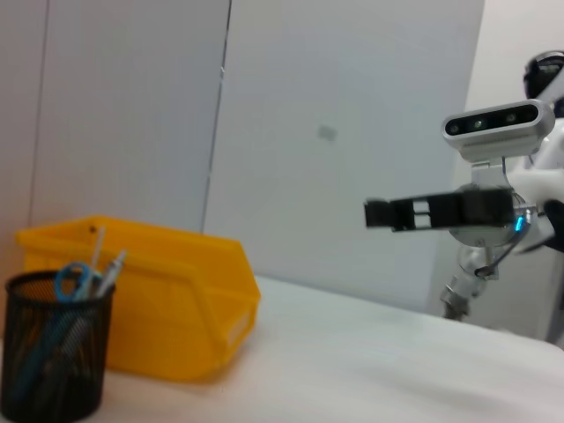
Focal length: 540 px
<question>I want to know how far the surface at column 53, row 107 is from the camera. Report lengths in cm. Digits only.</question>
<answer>57.3</answer>
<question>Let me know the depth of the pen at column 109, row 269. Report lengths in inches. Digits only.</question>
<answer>17.7</answer>
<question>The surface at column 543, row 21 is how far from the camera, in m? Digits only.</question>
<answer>2.167</answer>
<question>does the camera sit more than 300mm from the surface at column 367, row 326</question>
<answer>Yes.</answer>
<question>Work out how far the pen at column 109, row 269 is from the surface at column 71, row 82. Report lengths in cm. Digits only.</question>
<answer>25.3</answer>
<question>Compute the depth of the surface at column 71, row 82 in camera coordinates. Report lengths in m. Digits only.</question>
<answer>0.593</answer>
